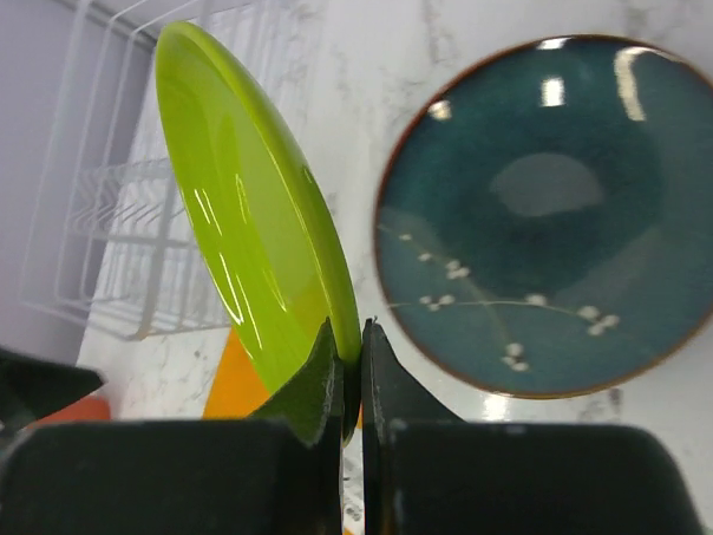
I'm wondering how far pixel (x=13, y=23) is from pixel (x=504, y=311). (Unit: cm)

72.4 centimeters.

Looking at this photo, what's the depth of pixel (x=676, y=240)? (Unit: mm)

234 millimeters.

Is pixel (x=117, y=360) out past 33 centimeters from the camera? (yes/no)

Yes.

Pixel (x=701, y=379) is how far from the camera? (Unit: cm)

24.6 centimeters.

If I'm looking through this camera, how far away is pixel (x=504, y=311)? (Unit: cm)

28.4 centimeters.

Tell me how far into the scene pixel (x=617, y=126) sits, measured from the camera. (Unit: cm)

26.4 centimeters.

